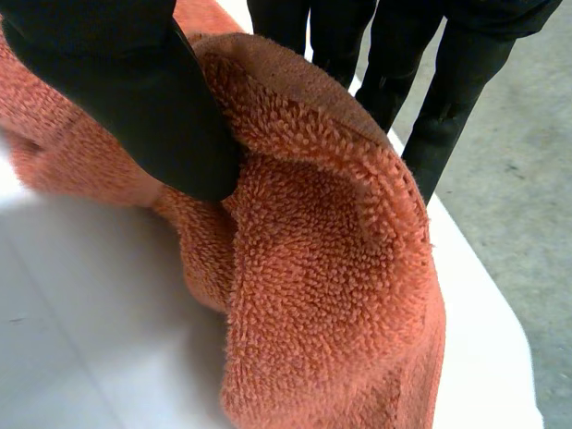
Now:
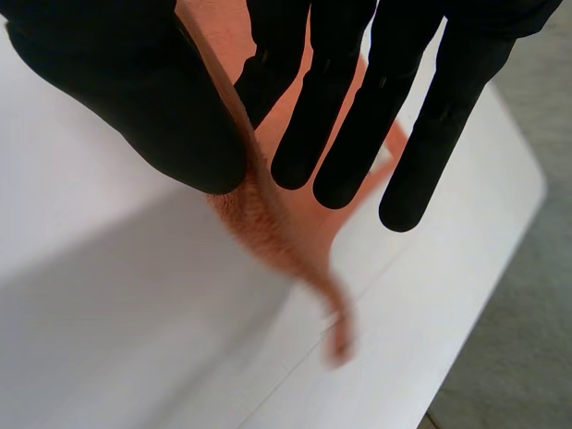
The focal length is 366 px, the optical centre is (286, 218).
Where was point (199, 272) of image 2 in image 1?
out of view
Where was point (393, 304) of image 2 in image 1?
out of view
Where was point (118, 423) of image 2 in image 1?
out of view
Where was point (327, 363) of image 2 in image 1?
out of view
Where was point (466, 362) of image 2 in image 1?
out of view
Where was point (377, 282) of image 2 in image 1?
out of view
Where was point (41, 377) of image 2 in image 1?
out of view
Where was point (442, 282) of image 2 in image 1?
out of view
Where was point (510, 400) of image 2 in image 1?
out of view
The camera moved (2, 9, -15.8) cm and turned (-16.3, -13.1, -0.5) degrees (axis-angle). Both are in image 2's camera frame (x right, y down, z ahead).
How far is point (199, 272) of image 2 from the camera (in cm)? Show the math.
In image 1: out of view, so can't triangulate
Depth by eye ≈ 24.9 cm
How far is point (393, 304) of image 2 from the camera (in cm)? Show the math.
In image 1: out of view, so can't triangulate
Depth by eye ≈ 34.6 cm
